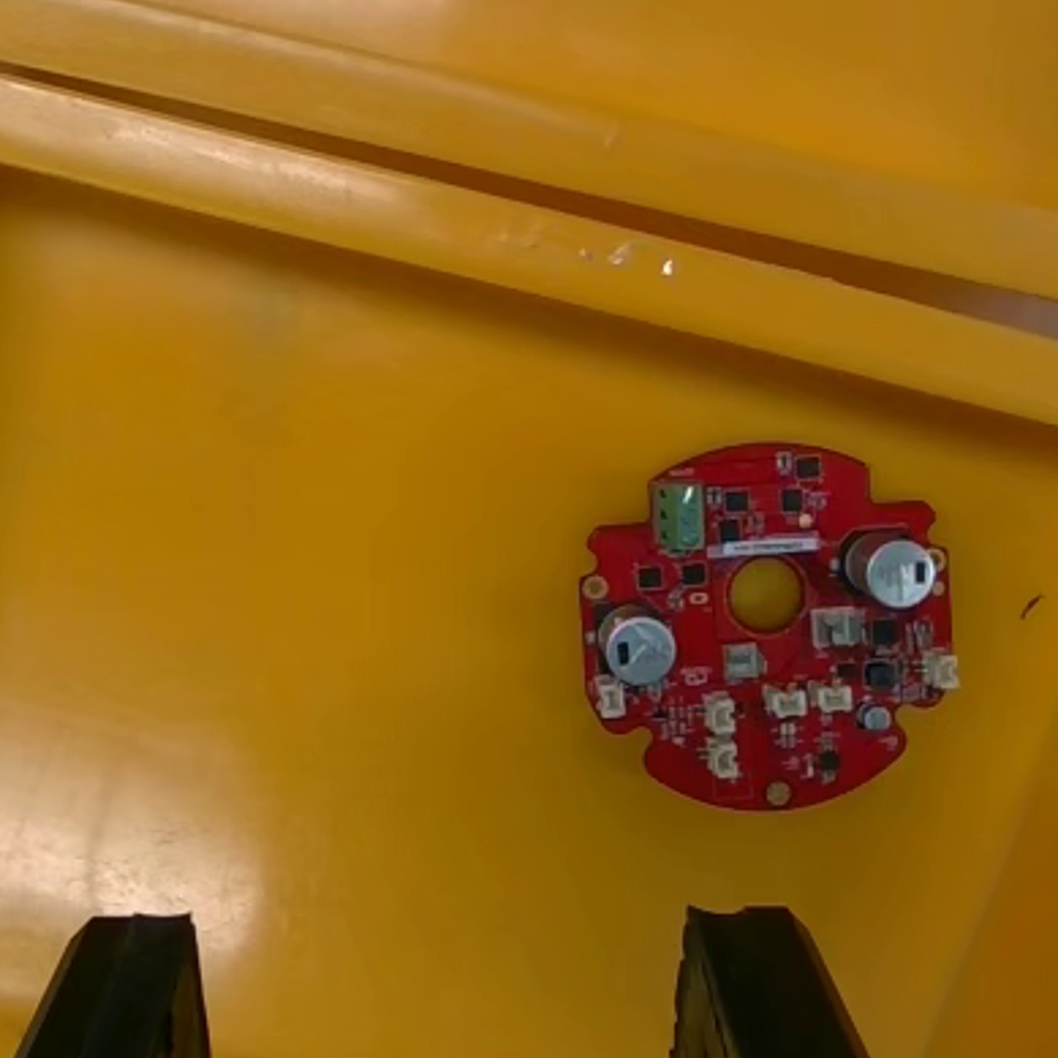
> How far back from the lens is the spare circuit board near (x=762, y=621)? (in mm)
266 mm
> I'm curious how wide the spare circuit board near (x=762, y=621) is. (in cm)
9 cm
